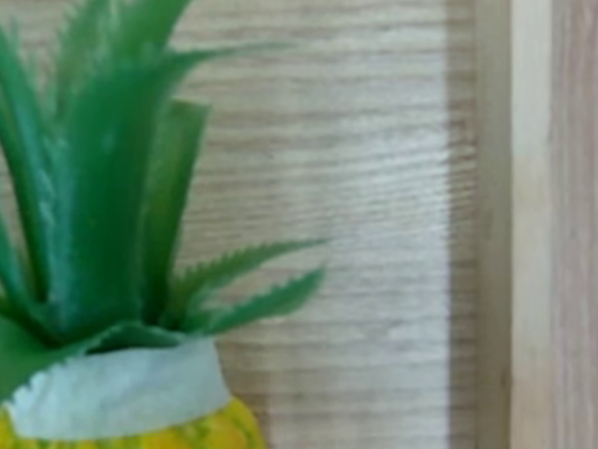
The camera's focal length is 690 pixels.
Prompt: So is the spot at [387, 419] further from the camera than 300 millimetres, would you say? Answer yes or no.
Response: No

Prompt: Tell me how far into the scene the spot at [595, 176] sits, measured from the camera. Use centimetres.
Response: 16.8 centimetres

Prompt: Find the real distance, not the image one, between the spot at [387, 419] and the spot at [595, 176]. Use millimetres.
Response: 74 millimetres

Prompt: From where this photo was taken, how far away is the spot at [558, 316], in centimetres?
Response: 16.7 centimetres

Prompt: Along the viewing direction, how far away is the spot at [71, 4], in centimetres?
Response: 13.5 centimetres

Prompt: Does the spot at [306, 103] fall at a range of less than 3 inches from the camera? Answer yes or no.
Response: No

